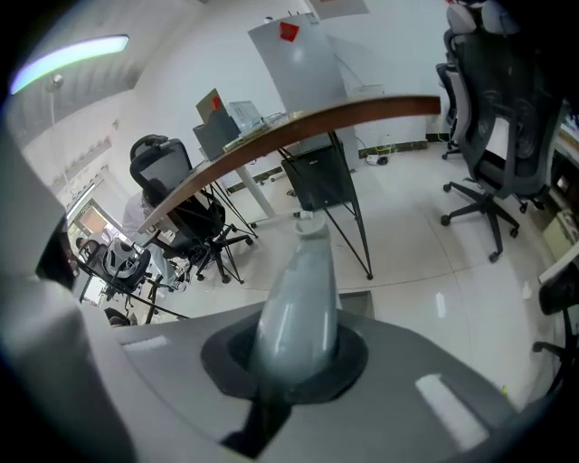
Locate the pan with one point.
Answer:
(357, 304)

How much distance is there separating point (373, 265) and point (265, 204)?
0.925 metres

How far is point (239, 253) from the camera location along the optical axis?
1201 mm

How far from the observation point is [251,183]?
1.002 meters

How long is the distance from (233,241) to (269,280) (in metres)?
0.528

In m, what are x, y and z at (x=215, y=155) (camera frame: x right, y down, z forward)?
(-0.182, -0.186, 0.283)

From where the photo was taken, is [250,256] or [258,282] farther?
[250,256]

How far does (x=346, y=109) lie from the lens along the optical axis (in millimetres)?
122

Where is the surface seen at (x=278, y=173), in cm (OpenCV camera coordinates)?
(-18.1, -85.8, 188.6)

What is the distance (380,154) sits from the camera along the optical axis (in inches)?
50.97

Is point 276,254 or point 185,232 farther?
point 276,254

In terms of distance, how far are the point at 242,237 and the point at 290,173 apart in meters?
0.697

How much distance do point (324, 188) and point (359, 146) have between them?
924mm

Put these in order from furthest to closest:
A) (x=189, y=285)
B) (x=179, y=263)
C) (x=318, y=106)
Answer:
(x=179, y=263) > (x=189, y=285) > (x=318, y=106)

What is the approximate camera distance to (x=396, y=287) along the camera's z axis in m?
0.564

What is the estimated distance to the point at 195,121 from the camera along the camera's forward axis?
135.9cm

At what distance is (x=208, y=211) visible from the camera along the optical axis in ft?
2.802

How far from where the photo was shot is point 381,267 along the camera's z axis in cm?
66.4
